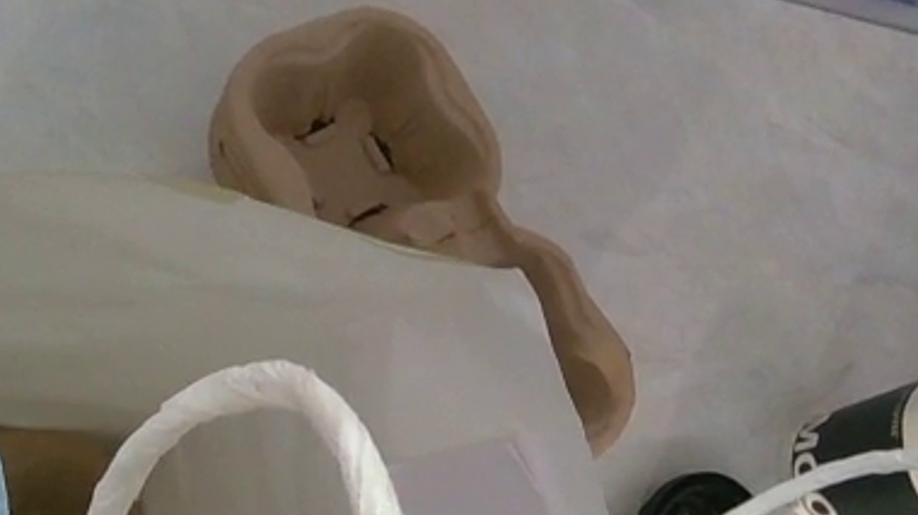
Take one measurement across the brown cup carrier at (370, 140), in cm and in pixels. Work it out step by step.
Actual size ~ 17.4 cm
Endpoints: (249, 52), (593, 301)
Size in the image = sqrt((593 - 249)**2 + (301 - 52)**2) = 425 px
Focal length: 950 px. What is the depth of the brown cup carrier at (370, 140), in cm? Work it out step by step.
Depth = focal length * actual size / size in the image = 950 * 17.4 / 425 = 38.9 cm
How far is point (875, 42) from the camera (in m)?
0.644
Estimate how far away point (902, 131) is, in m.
0.635
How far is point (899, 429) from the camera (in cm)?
44.9
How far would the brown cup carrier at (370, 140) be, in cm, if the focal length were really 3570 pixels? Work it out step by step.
Depth = focal length * actual size / size in the image = 3570 * 17.4 / 425 = 146.2 cm
